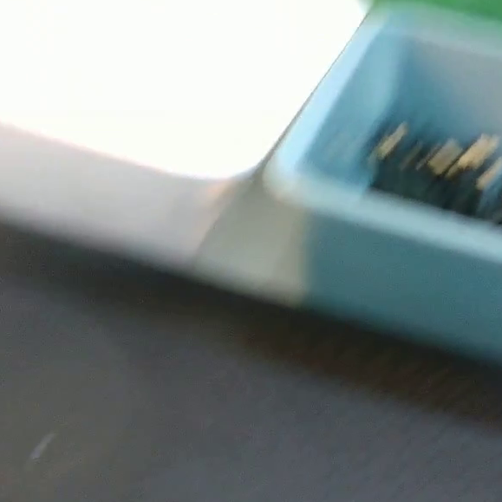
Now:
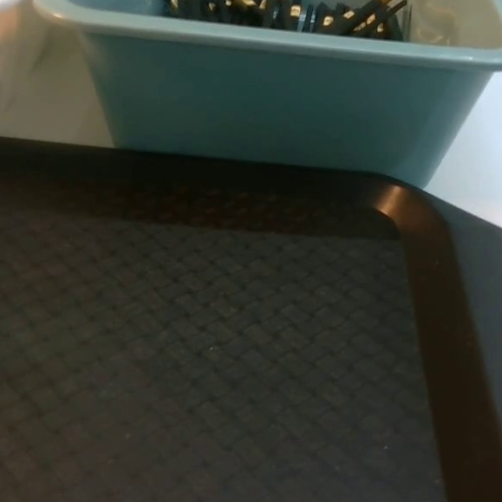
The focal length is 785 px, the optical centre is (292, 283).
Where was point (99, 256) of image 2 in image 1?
[276, 408]
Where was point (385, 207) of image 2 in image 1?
out of view
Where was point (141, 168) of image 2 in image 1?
[324, 325]
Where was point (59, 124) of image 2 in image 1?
[256, 264]
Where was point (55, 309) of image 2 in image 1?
[231, 456]
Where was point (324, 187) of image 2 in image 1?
[491, 375]
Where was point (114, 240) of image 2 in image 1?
[290, 394]
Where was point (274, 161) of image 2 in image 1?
[447, 340]
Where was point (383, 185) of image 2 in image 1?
out of view
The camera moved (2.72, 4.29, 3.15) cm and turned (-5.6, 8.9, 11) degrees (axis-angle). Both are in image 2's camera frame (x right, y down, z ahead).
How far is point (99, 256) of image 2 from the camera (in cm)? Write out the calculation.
In image 1: (276, 408)
Lens distortion: small
Without the rotation = (276, 408) rotated by (5.6, -8.9, -11) degrees = (171, 344)
Disparity in y = 344 - 256 = 88 px
Pixels from centre = 344 - 283 = 61 px
Depth = (focal length * move down - pixels from centre * move ahead) / disparity = (785 * 4.29 - 61 * 3.15) / 88 = (3367.65 - 192.15) / 88 = 3175.5 / 88 = 36.1 cm
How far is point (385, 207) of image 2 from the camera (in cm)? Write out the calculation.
In image 1: out of view, so can't triangulate
Depth: about 40.2 cm
